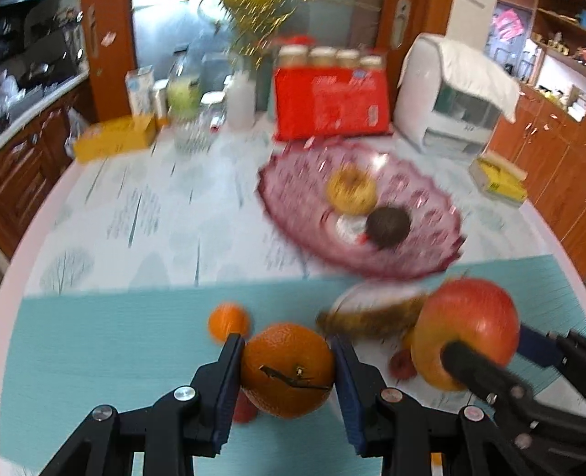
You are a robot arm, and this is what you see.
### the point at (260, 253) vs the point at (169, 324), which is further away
The point at (260, 253).

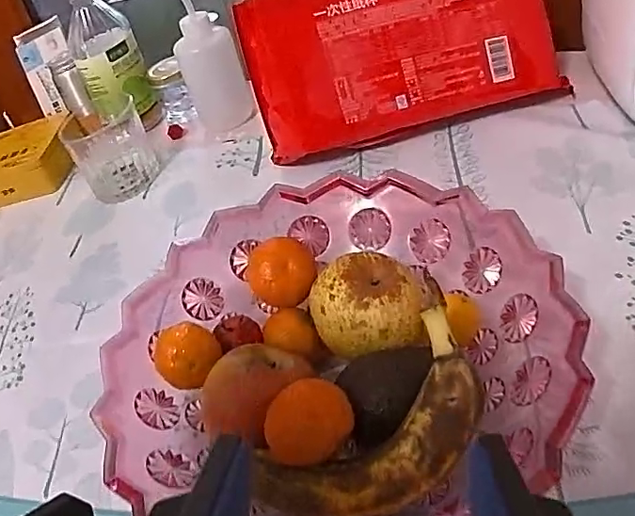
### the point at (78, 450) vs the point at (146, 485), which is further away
The point at (78, 450).

